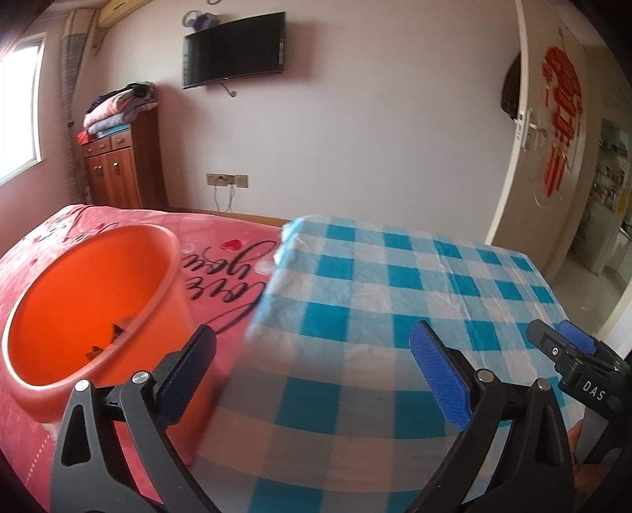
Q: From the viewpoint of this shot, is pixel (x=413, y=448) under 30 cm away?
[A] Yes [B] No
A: [A]
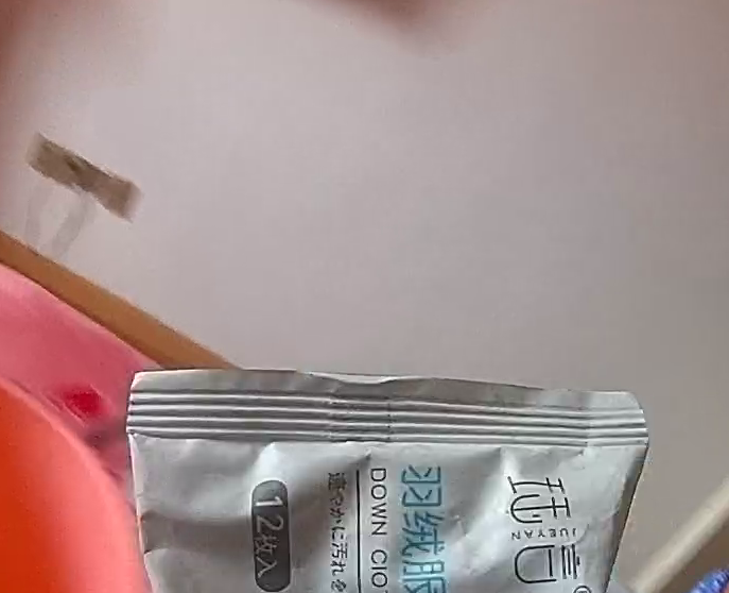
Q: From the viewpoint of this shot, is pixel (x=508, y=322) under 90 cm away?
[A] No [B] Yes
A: [A]
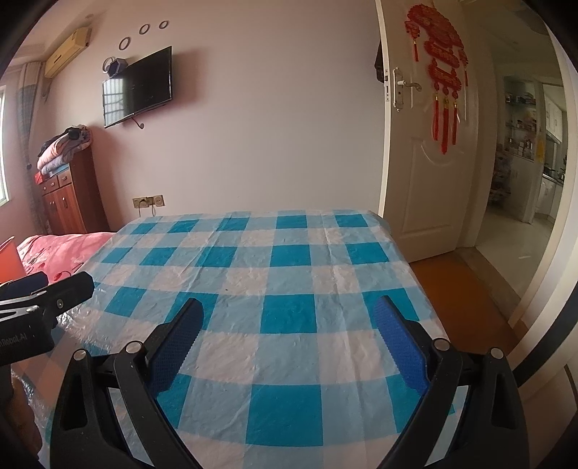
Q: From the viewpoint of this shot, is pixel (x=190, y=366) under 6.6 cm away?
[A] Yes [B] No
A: [B]
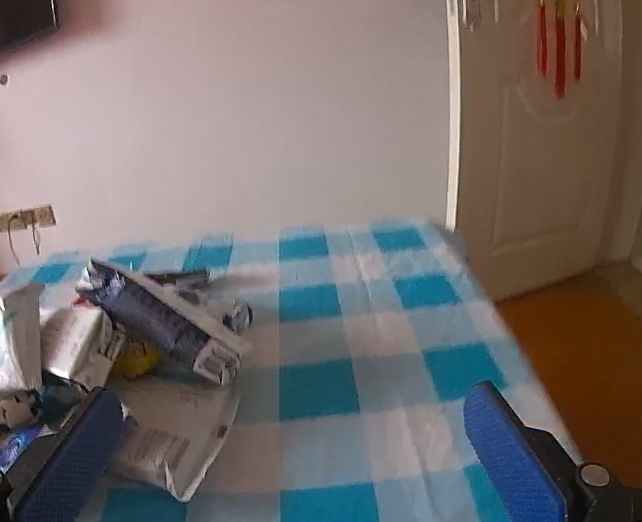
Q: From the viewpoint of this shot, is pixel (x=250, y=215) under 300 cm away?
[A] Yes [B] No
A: [A]
